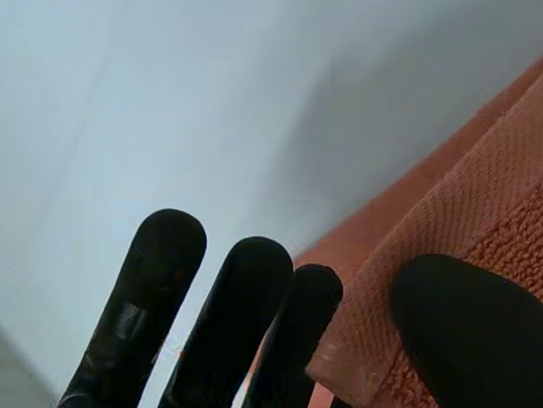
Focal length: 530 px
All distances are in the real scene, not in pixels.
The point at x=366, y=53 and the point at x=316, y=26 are 1.0 inches apart.
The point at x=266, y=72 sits 9.4 inches from the camera.
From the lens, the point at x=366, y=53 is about 8.2 inches away.
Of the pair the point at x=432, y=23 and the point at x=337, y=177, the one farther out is the point at x=337, y=177.
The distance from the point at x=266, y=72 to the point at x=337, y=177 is 2.2 inches.
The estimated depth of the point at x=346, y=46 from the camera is 8.4 inches.
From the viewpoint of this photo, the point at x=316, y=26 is 8.6 inches away.
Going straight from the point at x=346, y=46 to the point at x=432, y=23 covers 1.4 inches.
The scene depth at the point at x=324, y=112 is 8.9 inches.
